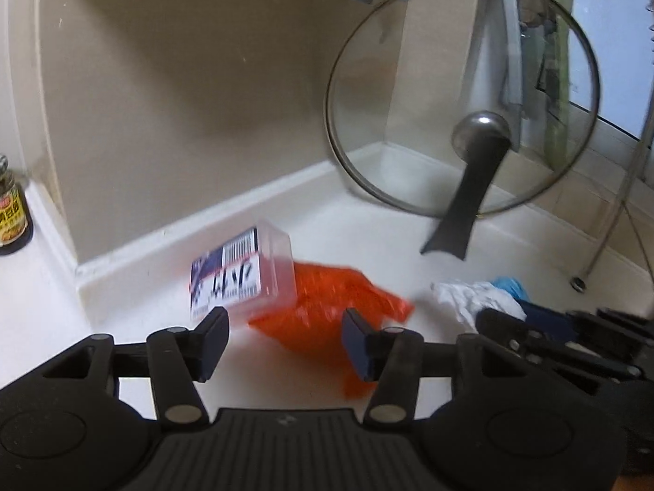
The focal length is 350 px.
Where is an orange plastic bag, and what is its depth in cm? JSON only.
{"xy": [309, 329], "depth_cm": 22.2}
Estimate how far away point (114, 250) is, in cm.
24.2
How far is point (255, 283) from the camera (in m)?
0.219
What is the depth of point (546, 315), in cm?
16.1
